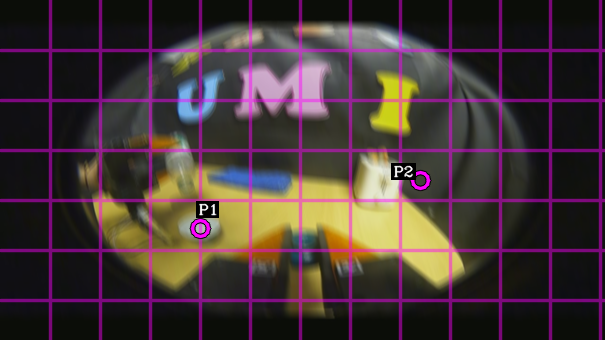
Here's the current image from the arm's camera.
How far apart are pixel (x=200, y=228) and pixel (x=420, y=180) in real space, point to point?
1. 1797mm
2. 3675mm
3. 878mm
3. 878mm
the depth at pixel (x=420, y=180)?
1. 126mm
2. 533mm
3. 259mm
2. 533mm
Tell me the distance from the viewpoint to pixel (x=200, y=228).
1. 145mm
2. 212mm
2. 212mm
